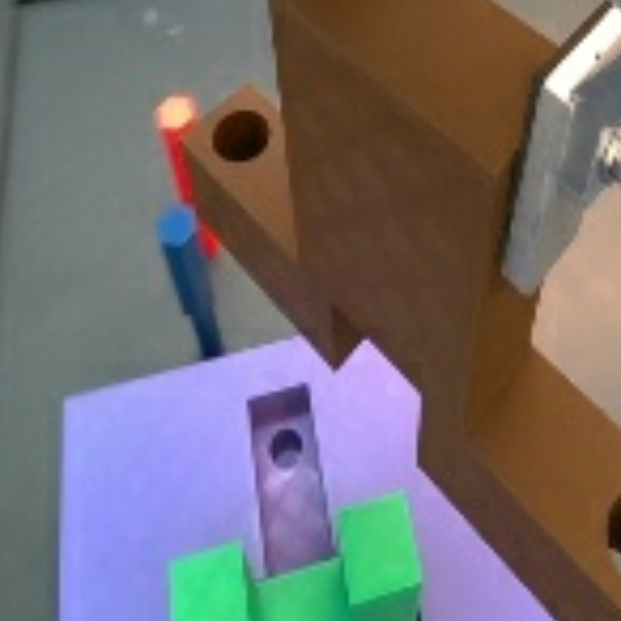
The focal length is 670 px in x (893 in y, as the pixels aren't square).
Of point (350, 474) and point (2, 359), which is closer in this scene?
point (350, 474)

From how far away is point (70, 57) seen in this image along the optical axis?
582mm

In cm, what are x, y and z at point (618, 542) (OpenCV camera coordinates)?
(9.4, 5.3, 19.7)

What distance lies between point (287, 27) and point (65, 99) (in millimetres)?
459

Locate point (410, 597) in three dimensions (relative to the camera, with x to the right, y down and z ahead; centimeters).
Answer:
(4.2, 8.9, 27.8)

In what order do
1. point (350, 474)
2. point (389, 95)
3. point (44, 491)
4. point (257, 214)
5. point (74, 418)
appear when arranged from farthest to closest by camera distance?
point (44, 491) > point (74, 418) > point (350, 474) > point (257, 214) > point (389, 95)

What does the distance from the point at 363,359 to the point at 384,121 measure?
241 millimetres

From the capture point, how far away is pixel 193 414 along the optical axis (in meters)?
0.369

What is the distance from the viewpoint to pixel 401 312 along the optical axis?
0.575 feet

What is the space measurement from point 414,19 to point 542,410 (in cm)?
9.3

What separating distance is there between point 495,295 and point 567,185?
3.7 centimetres

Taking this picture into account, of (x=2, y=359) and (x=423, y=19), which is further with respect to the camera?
(x=2, y=359)

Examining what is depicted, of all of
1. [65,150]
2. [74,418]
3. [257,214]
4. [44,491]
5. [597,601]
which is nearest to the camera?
[597,601]

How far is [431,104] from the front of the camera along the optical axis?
0.131 m

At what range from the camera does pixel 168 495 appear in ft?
1.153

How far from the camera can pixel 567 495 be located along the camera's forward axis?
17.4cm

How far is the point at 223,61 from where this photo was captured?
22.33 inches

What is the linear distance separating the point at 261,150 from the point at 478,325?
138 millimetres

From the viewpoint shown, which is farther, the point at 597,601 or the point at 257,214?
the point at 257,214

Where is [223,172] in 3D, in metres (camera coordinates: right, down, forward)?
(-0.030, -0.037, 0.238)

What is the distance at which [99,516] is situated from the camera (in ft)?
1.146

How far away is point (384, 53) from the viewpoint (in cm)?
13.9

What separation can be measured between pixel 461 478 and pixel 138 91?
17.40 inches
